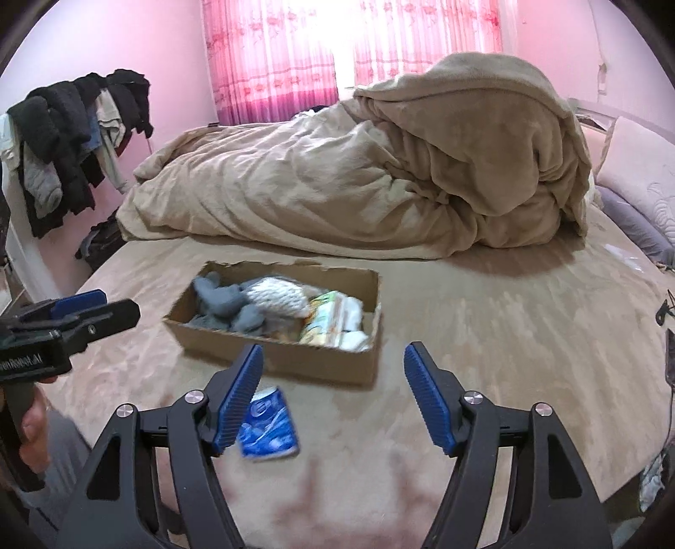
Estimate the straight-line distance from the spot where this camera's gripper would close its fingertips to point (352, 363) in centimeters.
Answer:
11.5

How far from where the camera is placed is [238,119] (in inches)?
92.88

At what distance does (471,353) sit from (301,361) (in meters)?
0.21

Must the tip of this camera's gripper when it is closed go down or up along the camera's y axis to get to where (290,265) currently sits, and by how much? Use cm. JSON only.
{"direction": "up", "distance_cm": 5.1}

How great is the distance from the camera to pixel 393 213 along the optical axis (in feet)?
1.38

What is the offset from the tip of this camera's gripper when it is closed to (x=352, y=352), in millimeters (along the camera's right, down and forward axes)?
(16, 30, 93)

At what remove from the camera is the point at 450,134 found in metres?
0.30

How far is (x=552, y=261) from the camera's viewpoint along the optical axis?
40.5cm

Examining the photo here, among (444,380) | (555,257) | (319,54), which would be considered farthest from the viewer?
(319,54)

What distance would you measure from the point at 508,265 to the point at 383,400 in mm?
355

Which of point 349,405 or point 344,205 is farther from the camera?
point 344,205

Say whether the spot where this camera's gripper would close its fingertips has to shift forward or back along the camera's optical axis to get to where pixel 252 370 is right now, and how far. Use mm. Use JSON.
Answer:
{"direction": "back", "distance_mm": 28}

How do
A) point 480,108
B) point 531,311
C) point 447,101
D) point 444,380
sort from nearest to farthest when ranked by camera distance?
point 444,380 < point 480,108 < point 447,101 < point 531,311

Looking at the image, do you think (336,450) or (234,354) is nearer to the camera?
(336,450)

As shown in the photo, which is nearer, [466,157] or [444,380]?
[444,380]

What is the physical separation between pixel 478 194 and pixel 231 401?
0.45 metres

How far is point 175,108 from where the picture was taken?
5.682 feet

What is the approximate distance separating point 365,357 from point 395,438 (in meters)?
0.09

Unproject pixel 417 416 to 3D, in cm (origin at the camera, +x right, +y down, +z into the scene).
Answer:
(8.7, 14.4, 23.1)

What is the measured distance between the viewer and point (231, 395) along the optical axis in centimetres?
7.9

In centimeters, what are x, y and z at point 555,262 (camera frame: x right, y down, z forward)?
(47.2, -3.0, 40.2)

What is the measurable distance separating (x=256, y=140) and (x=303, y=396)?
650 millimetres

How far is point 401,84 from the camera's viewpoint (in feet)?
1.01

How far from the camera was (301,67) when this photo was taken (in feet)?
6.47

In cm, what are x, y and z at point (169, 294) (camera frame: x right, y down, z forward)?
(-30.1, 3.4, 41.1)

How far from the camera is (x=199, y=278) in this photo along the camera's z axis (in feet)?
1.07

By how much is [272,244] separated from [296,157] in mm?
178
